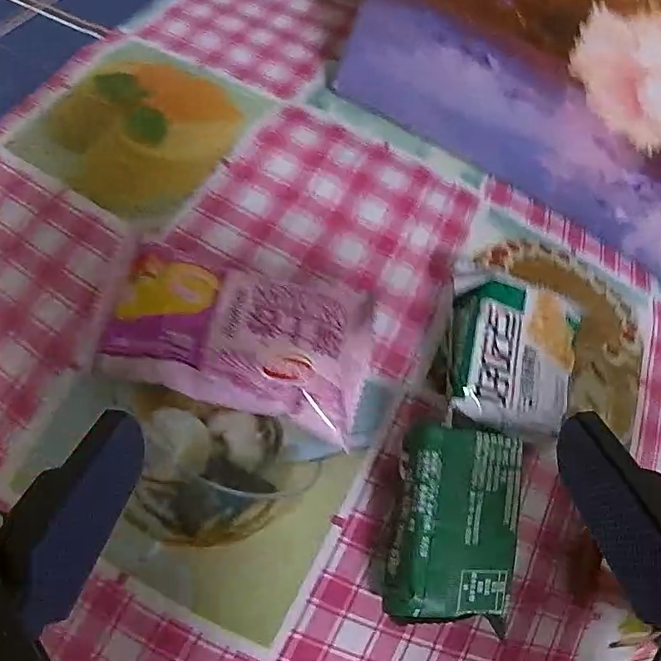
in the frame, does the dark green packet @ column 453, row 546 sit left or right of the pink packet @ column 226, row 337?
Right

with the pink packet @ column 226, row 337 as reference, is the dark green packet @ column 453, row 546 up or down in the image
Down

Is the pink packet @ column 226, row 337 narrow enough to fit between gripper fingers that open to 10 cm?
Yes

